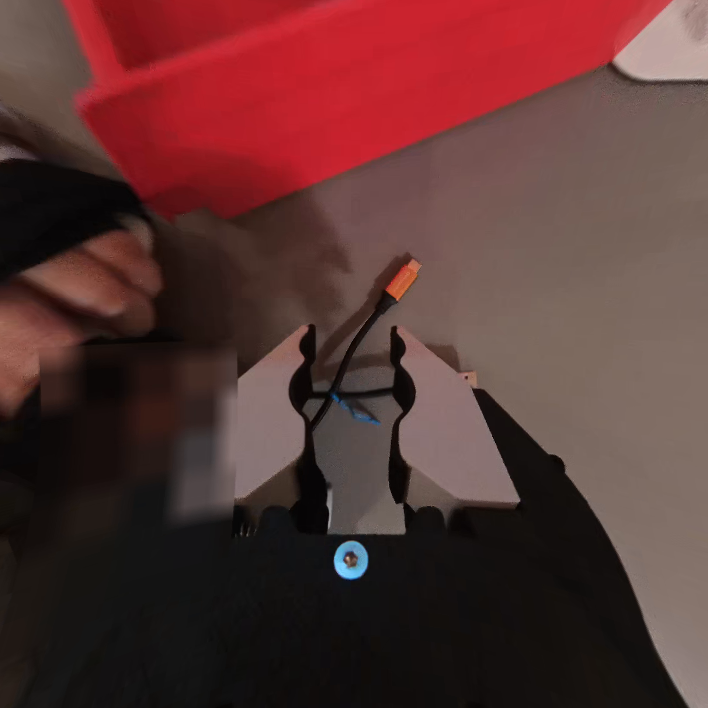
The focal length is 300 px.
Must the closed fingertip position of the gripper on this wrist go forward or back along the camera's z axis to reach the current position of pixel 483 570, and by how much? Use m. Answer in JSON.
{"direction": "back", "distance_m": 0.105}

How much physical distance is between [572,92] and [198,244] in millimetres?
256

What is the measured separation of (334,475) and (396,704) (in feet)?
0.499

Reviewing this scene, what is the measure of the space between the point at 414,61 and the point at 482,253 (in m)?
0.105

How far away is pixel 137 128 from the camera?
98 mm

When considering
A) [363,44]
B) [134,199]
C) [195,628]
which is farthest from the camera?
[134,199]

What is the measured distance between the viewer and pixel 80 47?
0.183 meters

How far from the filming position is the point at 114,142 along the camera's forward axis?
100 millimetres

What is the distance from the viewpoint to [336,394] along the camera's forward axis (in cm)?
17.4

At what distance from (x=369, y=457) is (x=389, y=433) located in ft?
0.064

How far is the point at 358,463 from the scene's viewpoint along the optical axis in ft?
0.606

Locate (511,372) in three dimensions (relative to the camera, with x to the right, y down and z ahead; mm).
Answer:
(99, 12, 187)

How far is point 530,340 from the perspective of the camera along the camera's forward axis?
18.8cm

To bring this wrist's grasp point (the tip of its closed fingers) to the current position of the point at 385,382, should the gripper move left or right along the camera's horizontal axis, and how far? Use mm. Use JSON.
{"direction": "right", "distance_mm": 20}

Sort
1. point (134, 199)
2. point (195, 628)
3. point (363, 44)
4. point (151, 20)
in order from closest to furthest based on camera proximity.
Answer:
point (195, 628) → point (363, 44) → point (134, 199) → point (151, 20)

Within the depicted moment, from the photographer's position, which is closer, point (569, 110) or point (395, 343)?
point (395, 343)

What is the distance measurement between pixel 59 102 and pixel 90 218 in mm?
150

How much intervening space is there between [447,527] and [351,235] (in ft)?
0.545

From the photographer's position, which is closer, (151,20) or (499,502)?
(499,502)

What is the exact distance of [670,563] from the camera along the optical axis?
188 mm

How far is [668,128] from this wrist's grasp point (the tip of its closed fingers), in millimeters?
244

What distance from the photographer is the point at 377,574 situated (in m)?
0.048

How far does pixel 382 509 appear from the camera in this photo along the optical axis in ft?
0.606

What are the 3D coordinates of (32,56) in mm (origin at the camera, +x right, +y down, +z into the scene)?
(-197, -182, 182)

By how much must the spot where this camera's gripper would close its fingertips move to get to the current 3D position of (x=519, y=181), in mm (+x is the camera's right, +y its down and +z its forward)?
(105, -96, 36)

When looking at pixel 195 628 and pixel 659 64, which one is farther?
pixel 659 64

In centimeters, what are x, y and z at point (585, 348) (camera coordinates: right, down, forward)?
(14.6, -0.4, 18.8)
